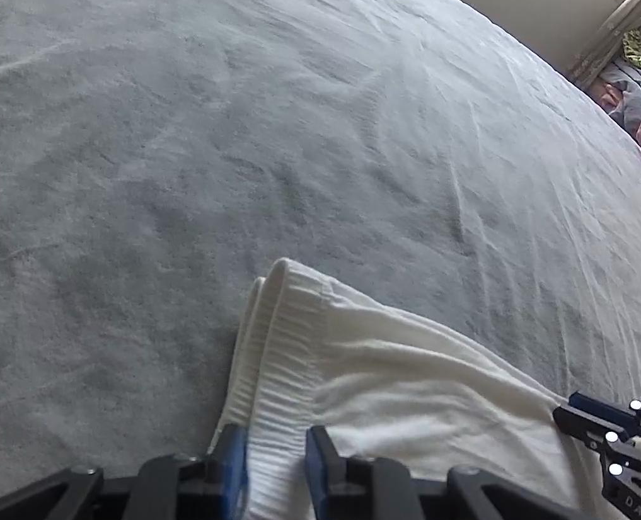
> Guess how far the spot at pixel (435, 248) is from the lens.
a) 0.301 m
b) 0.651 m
a)
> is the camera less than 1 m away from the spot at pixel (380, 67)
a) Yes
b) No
a)
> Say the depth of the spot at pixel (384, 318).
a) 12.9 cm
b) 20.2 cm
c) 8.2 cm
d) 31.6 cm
b)
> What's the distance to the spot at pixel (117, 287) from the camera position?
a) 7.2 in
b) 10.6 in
a)
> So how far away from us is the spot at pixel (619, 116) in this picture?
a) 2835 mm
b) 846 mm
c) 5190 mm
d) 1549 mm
d)
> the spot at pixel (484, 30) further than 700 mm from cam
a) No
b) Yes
b)
